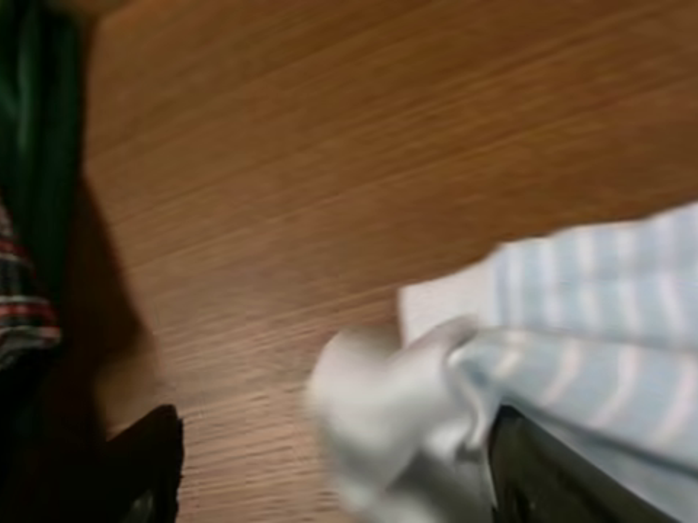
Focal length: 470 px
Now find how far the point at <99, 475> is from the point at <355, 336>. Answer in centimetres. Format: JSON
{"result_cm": 10}

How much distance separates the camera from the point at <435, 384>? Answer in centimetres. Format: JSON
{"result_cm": 12}

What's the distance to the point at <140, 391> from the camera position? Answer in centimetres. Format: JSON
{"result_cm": 19}

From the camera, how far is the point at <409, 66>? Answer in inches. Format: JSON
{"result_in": 7}

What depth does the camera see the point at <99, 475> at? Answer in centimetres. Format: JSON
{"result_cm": 6}

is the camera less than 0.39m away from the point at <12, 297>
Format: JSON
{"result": true}

